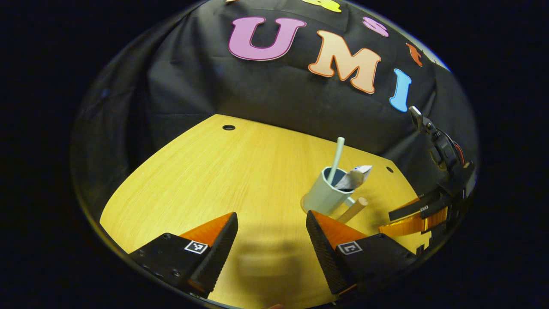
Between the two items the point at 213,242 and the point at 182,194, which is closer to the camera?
the point at 213,242

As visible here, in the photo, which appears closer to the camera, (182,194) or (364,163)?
(182,194)

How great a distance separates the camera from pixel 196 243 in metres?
0.07

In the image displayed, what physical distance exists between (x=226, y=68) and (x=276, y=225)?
0.68m

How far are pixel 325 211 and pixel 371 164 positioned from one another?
1.591 feet

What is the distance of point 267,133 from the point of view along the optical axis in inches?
22.21

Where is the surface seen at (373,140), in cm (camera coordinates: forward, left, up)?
(60.3, -54.3, 11.3)

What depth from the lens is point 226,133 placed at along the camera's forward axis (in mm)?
490

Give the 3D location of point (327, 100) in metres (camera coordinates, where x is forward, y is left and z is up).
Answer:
(0.522, -0.233, 0.290)

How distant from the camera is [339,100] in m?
0.51

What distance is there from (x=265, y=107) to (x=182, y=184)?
0.49 metres

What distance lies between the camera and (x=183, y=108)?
0.55m

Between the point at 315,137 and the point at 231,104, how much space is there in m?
0.45

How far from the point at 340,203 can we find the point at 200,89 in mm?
737

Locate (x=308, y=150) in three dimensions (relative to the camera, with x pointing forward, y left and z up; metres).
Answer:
(0.516, -0.130, 0.032)

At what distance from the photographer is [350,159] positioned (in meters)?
0.54

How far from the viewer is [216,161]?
348mm

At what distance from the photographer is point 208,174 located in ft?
0.98

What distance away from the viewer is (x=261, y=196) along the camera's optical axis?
11.42 inches

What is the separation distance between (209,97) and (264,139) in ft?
1.25

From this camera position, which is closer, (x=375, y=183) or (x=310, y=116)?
(x=375, y=183)

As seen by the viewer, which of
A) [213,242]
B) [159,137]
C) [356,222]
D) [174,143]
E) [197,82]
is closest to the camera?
[213,242]

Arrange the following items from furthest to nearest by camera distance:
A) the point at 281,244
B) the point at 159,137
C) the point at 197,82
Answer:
the point at 159,137 → the point at 197,82 → the point at 281,244
